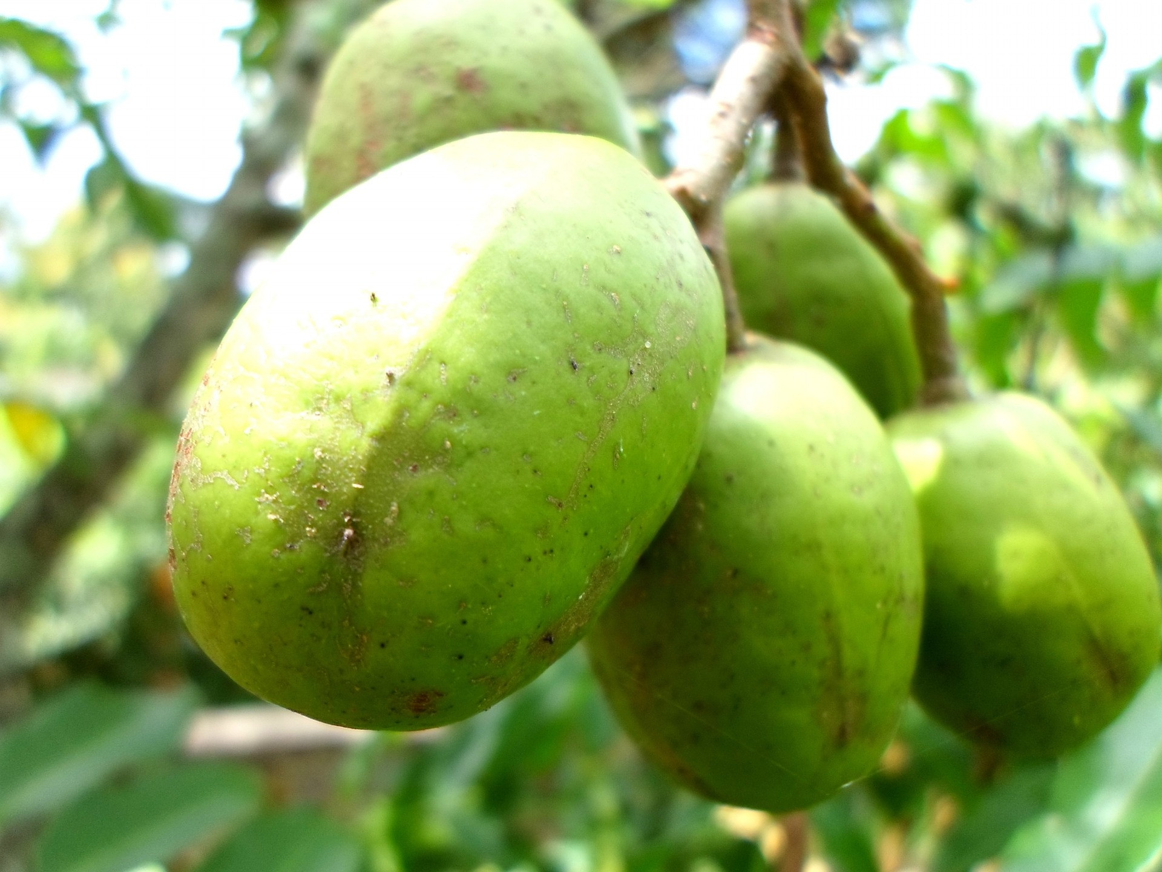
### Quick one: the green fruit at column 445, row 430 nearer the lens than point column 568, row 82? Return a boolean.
True

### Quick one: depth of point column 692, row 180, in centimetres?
Around 20.1 cm.

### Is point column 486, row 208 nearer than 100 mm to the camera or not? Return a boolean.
False

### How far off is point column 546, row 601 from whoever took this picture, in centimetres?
Around 17.3 cm.

